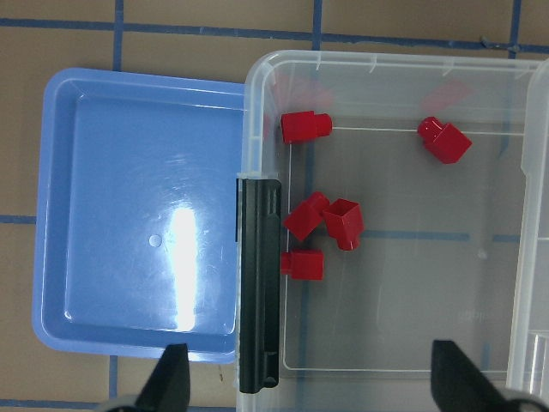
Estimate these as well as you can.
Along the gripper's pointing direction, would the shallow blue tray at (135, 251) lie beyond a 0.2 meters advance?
Yes
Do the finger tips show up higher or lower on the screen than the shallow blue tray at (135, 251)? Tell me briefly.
In the picture, the finger tips appear lower than the shallow blue tray at (135, 251).
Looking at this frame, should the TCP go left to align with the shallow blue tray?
Yes
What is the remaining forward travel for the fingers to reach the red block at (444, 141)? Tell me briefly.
Around 0.314 meters to go.
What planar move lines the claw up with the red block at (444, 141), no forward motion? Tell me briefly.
You'd go 0.179 meters right and 0.100 meters up.
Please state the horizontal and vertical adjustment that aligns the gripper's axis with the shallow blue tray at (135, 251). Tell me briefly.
Go 0.190 meters left and 0.034 meters down.
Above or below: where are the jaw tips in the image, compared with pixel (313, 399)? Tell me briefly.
In the image, the jaw tips are above pixel (313, 399).
